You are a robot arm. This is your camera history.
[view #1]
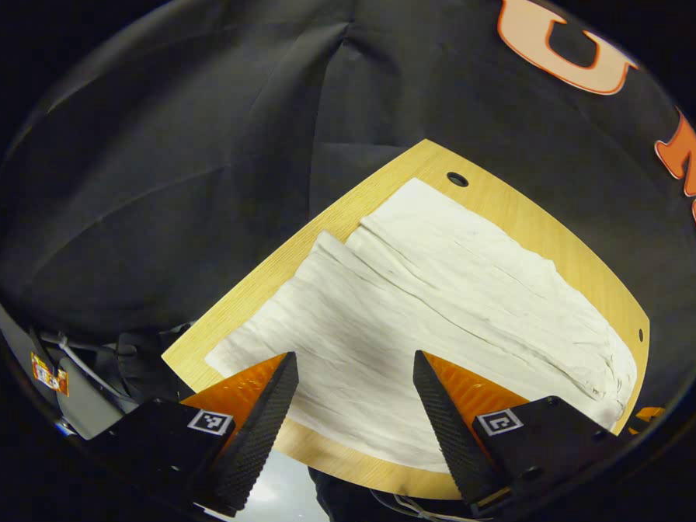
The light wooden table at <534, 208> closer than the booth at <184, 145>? no
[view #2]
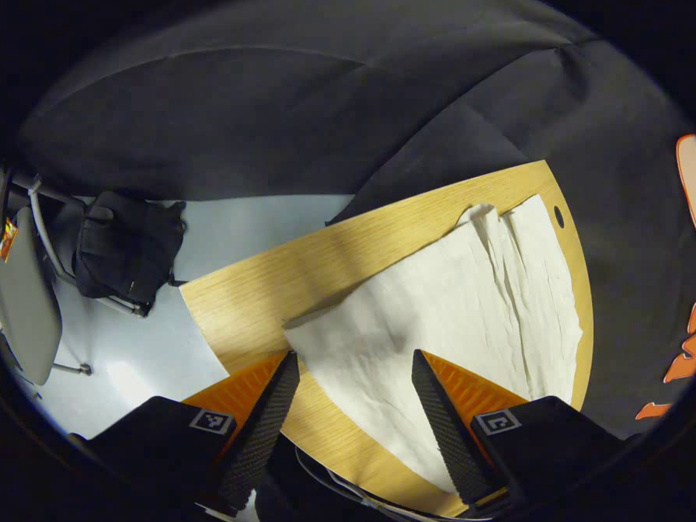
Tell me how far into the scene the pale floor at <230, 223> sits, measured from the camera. 0.780 m
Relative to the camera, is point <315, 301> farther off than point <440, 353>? no
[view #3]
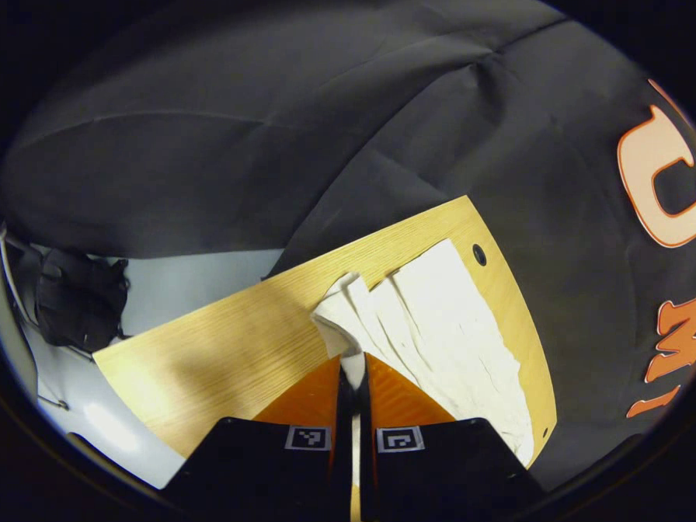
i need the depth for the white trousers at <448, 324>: 0.333 m
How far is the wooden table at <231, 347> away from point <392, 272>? 0.219 m
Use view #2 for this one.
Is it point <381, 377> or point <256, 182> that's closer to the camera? point <381, 377>
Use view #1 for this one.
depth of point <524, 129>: 0.380 m
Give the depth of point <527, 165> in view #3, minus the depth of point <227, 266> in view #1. -0.312 m
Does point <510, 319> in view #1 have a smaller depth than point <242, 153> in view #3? yes
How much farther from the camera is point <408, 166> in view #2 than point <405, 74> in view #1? 0.196 m
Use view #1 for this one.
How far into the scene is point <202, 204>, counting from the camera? 0.495 m
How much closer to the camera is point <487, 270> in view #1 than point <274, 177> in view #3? 0.168 m
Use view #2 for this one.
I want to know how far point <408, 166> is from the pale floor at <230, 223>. 0.608 m
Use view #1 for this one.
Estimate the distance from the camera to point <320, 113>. 0.477 m
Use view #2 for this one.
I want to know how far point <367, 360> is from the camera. 0.153 m
